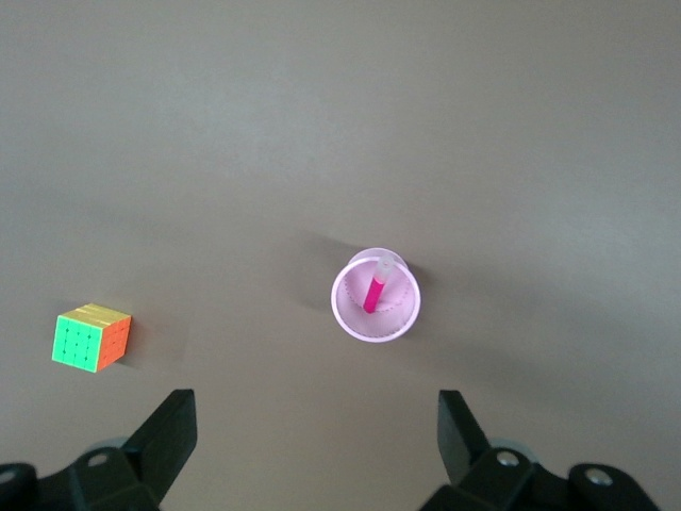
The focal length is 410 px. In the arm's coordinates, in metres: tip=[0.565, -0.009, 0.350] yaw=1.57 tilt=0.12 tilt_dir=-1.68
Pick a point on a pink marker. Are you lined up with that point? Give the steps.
Pink marker: pixel (374, 292)
Spot straight below the gripper: (368, 288)
Offset right in the image ≈ 0.009 m
Offset up in the image ≈ 0.004 m
Image right, in the arm's axes = (cos(yaw), sin(yaw)) = (cos(1.57), sin(1.57)) = (0.001, 1.000)
Image up, in the arm's axes = (-sin(yaw), cos(yaw)) = (-1.000, 0.001)
Move = offset right × image right + offset up × image up = 0.009 × (0.001, 1.000) + 0.004 × (-1.000, 0.001) = (-0.004, 0.009) m
Goal = tip + move = (0.565, -0.009) + (-0.004, 0.009) = (0.561, 0.000) m
Length of the move = √((-0.004)² + 0.009²) = 0.010 m
Lined up (within 0.02 m)? 0.010 < 0.02, so yes
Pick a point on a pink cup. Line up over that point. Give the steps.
Pink cup: pixel (344, 309)
Spot straight below the gripper: (368, 288)
Offset right in the image ≈ -0.024 m
Offset up in the image ≈ -0.015 m
Image right, in the arm's axes = (cos(yaw), sin(yaw)) = (cos(1.57), sin(1.57)) = (0.001, 1.000)
Image up, in the arm's axes = (-sin(yaw), cos(yaw)) = (-1.000, 0.001)
Move = offset right × image right + offset up × image up = -0.024 × (0.001, 1.000) + (-0.015) × (-1.000, 0.001) = (0.015, -0.024) m
Goal = tip + move = (0.565, -0.009) + (0.015, -0.024) = (0.580, -0.033) m
Length of the move = √(0.015² + (-0.024)²) = 0.028 m
Already lined up (within 0.02 m)? 0.028 ≥ 0.02, so no
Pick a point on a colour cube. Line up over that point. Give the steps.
Colour cube: pixel (94, 336)
Spot straight below the gripper: (368, 288)
Offset right in the image ≈ -0.331 m
Offset up in the image ≈ -0.050 m
Image right, in the arm's axes = (cos(yaw), sin(yaw)) = (cos(1.57), sin(1.57)) = (0.001, 1.000)
Image up, in the arm's axes = (-sin(yaw), cos(yaw)) = (-1.000, 0.001)
Move = offset right × image right + offset up × image up = -0.331 × (0.001, 1.000) + (-0.050) × (-1.000, 0.001) = (0.050, -0.331) m
Goal = tip + move = (0.565, -0.009) + (0.050, -0.331) = (0.615, -0.340) m
Length of the move = √(0.050² + (-0.331)²) = 0.335 m
Already lined up (within 0.02 m)? 0.335 ≥ 0.02, so no
